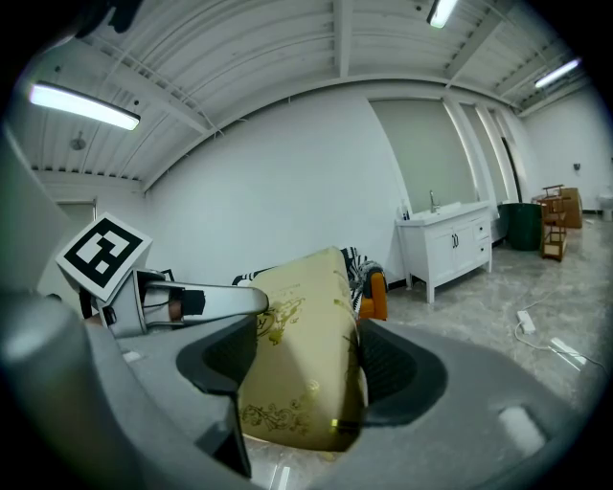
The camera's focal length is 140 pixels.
What's the camera depth reading for the spot at (288, 155)?
Answer: Somewhere near 5.0 feet.
Distance of the spot at (221, 205) from the lens?
Answer: Looks like 5.6 feet.
What distance is the spot at (246, 135) from the camera at?
Answer: It's about 5.1 feet away.
